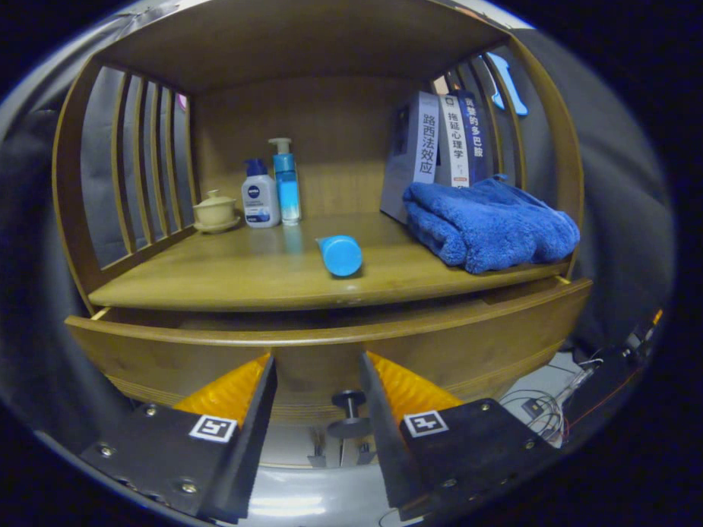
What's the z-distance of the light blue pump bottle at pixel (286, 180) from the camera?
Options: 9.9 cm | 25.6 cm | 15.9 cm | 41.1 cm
41.1 cm

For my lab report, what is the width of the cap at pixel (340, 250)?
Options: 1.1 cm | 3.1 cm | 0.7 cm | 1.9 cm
3.1 cm

